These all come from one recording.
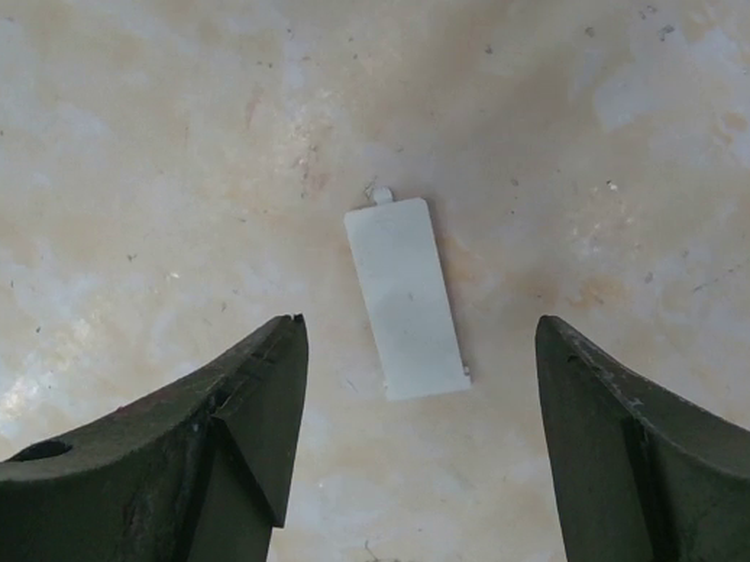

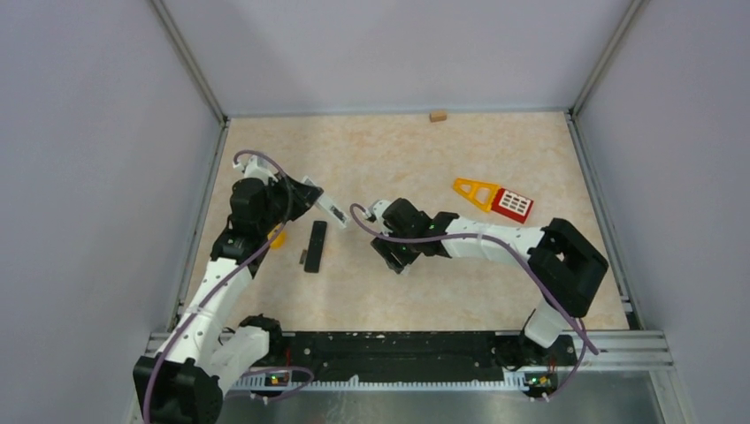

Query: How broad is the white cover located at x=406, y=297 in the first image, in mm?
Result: 25 millimeters
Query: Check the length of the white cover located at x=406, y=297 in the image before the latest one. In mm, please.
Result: 67 millimeters
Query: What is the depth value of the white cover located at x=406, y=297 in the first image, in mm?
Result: 185 millimeters
